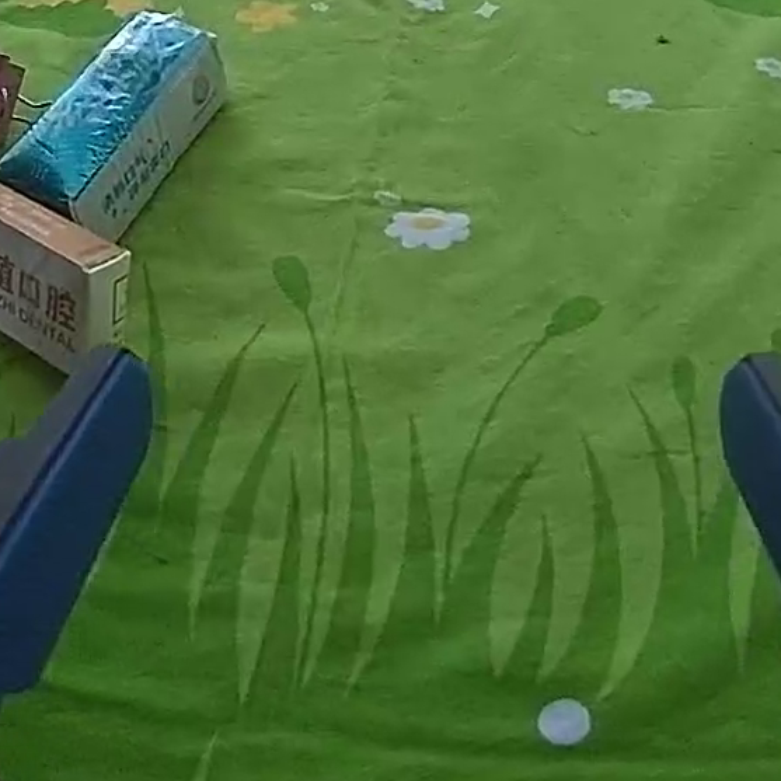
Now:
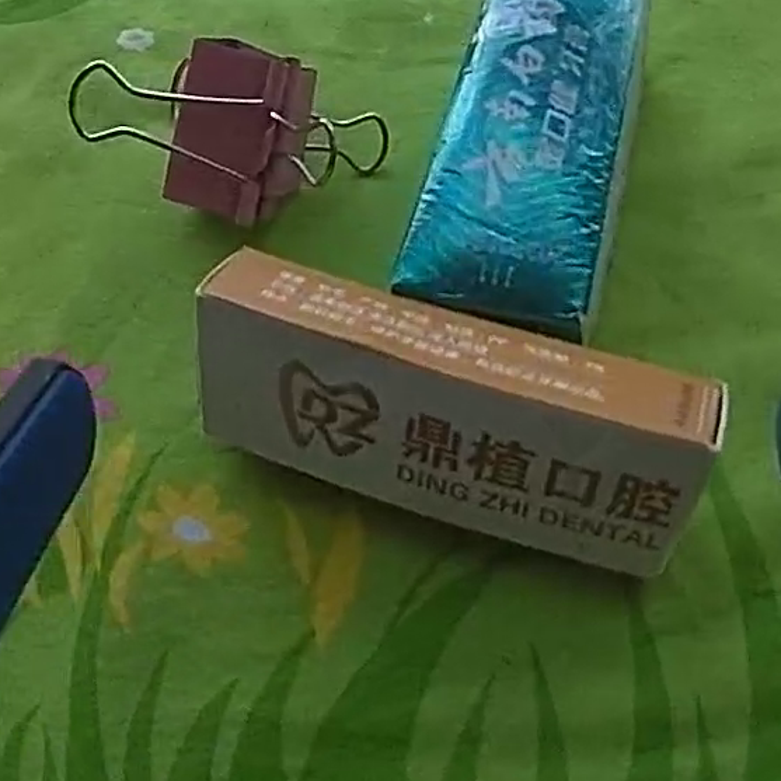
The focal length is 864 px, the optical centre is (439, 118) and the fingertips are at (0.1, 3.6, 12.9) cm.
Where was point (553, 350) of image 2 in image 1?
[46, 214]
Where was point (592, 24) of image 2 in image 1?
[159, 50]
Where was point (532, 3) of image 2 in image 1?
[134, 35]
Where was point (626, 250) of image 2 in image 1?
[163, 202]
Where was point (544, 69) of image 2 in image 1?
[118, 71]
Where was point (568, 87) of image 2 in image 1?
[125, 82]
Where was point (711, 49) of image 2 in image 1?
[287, 93]
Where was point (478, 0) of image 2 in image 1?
[116, 34]
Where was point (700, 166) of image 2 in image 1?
[238, 161]
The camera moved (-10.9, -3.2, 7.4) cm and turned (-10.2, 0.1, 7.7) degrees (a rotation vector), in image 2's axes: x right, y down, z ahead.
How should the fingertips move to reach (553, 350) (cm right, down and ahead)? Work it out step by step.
In image 1: (46, 214)
Lens distortion: too large to triangulate
Depth by eye ≈ 12.0 cm
Right of the camera = (x - centre x) * depth / focal length = (553 - 439) * 12.0 / 864 = 1.6 cm
Down from the camera = (y - centre y) * depth / focal length = (350 - 118) * 12.0 / 864 = 3.2 cm
From the fingertips = (right, down, depth) - fingertips = (1.6, 3.2, 12.0) - (0.1, 3.6, 12.9) = (1.5, -0.4, -0.9) cm
Would closing now pinch that exact spot? yes
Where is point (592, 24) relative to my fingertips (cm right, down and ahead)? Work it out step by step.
In image 1: (159, 50)
Lens distortion: small
Corrected for the turn = (159, 50) rotated by (10.2, -0.1, -7.7) degrees = (133, -68)
Shift in x = 133 - 592 = -459 px
Pixels from centre = 133 - 439 = -306 px
Depth = (focal length * move right - pixels from centre * move ahead) / shift = (864 * (-10.9) - (-306) * 7.4) / (-459) = (-9417.6 - (-2264.4)) / (-459) = -7153.2 / (-459) = 15.6 cm
Right of the camera = (x - centre x) * depth / focal length = (592 - 439) * 15.6 / 864 = 2.8 cm
Down from the camera = (y - centre y) * depth / focal length = (24 - 118) * 15.6 / 864 = -1.7 cm
From the fingertips = (right, down, depth) - fingertips = (2.8, -1.7, 15.6) - (0.1, 3.6, 12.9) = (2.7, -5.3, 2.7) cm
Would closing now pinch that exact spot? no
